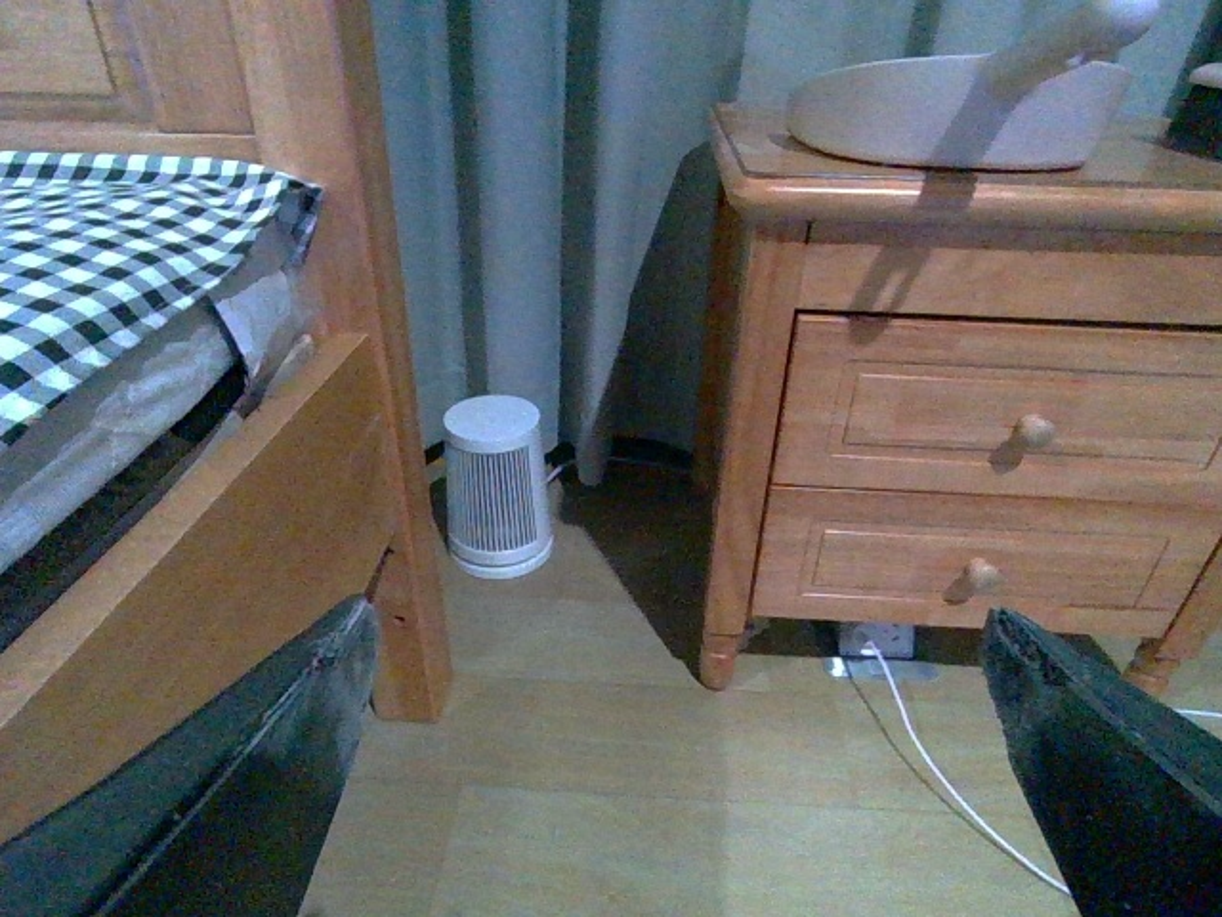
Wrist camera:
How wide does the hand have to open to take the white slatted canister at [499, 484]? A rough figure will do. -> ~11 cm.
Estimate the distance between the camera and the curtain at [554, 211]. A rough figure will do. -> ~82 cm.
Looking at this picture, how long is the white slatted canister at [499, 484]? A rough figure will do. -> ~22 cm.
